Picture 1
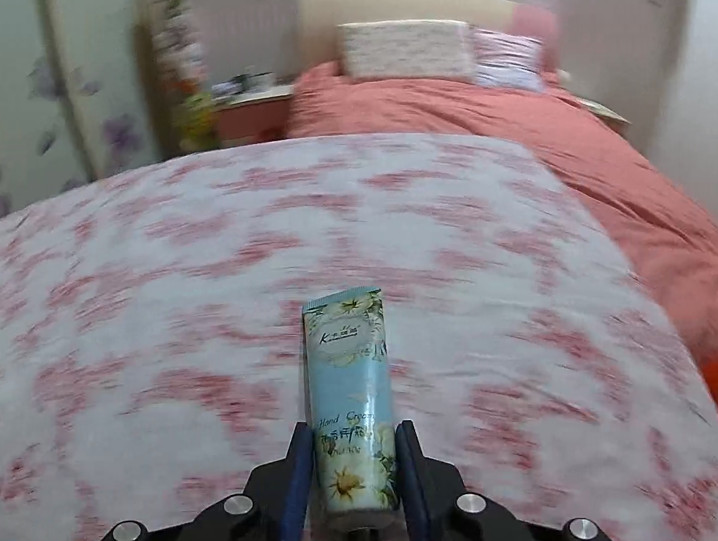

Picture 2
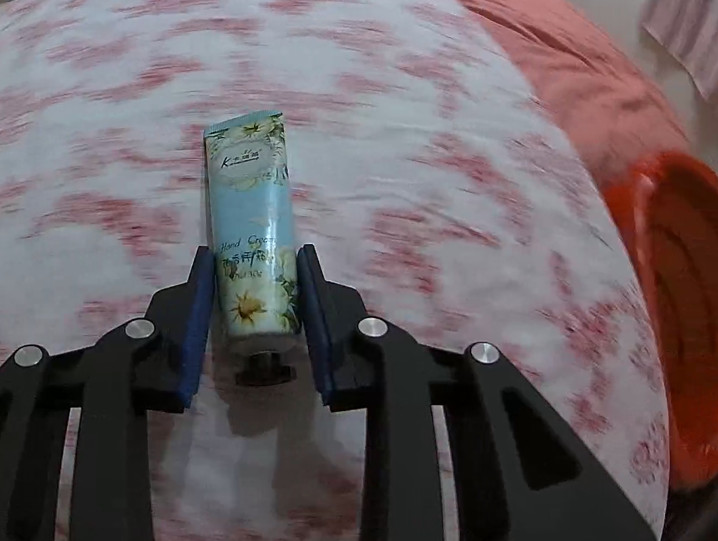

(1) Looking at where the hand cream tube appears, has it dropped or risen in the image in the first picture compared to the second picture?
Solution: Dropped
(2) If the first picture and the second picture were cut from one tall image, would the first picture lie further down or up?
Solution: Up
